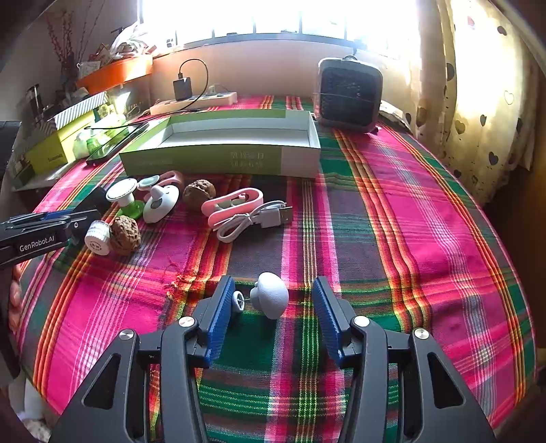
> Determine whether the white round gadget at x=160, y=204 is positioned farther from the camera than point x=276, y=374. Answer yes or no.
Yes.
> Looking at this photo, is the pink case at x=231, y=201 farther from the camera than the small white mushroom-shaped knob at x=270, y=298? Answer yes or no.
Yes.
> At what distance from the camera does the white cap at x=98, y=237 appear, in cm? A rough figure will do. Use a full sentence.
From the viewpoint of this photo, the white cap at x=98, y=237 is 12 cm away.
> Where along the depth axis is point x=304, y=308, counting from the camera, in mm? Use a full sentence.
The estimated depth of point x=304, y=308 from the camera is 118 mm.
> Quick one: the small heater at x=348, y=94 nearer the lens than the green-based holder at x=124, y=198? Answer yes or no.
No.
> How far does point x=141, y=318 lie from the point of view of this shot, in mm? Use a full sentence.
Point x=141, y=318 has a depth from the camera of 107 mm.
